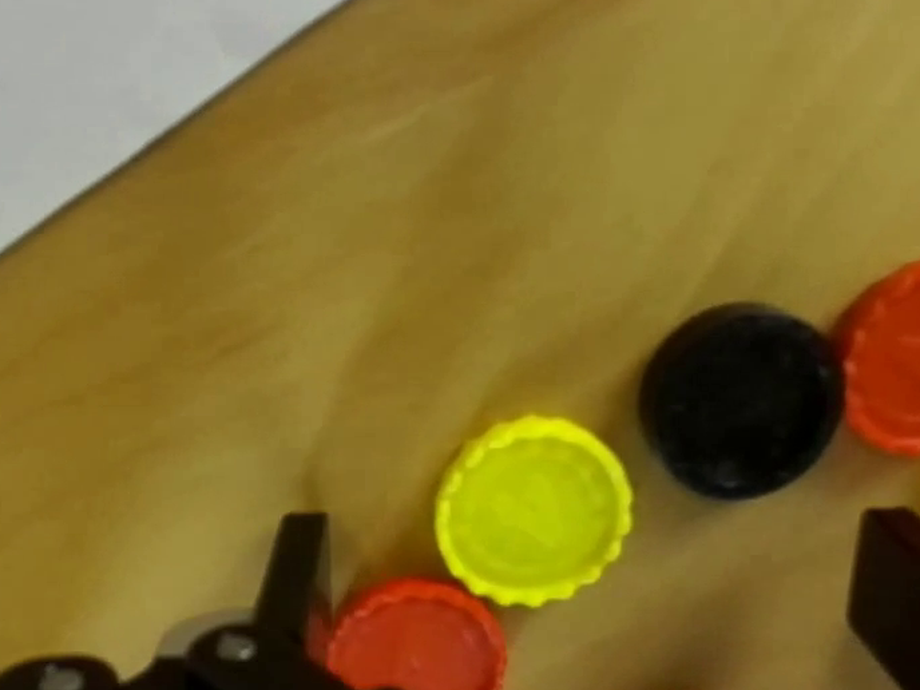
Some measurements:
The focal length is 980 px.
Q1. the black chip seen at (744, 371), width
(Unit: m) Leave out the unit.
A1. 0.03

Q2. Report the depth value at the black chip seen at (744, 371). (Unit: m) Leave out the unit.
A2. 0.15

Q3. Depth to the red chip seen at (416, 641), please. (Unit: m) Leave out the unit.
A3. 0.17

